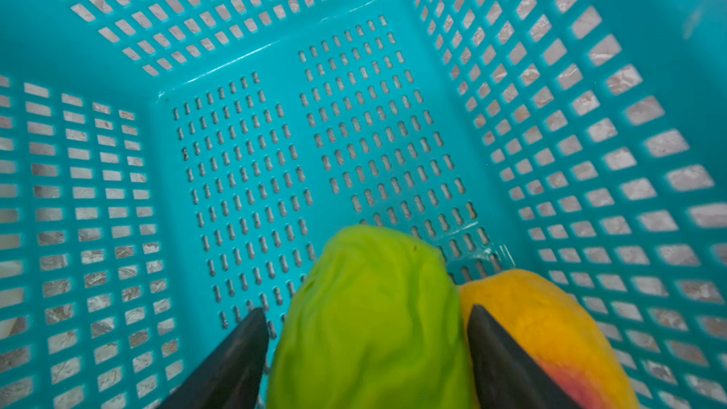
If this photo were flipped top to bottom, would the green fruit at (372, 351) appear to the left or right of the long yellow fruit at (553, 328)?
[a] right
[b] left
b
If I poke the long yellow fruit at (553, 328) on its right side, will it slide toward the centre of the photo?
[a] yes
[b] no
a
